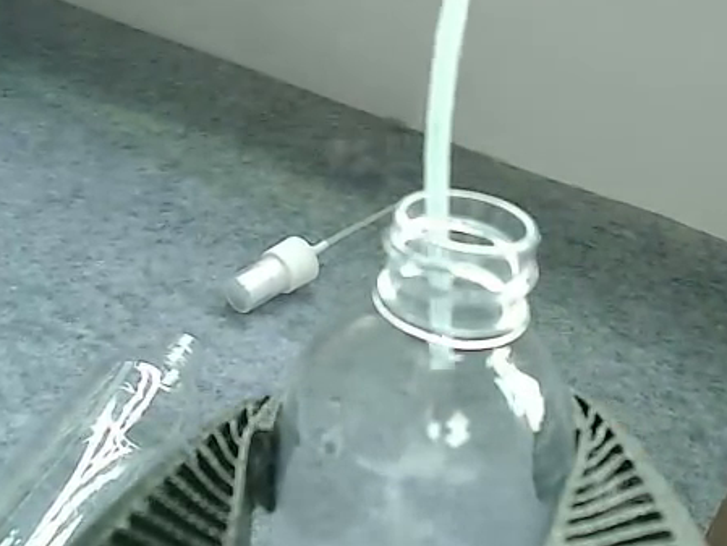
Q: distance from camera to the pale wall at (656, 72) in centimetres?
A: Approx. 41.5 cm
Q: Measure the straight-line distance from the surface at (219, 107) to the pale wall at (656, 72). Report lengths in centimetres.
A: Approx. 28.1 cm
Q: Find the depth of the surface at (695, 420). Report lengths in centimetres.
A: Approx. 30.8 cm
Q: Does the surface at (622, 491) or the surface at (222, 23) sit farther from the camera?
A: The surface at (222, 23)
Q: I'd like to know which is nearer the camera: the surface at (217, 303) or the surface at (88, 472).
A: The surface at (88, 472)
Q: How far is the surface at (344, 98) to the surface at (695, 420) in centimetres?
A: Approx. 33.5 cm
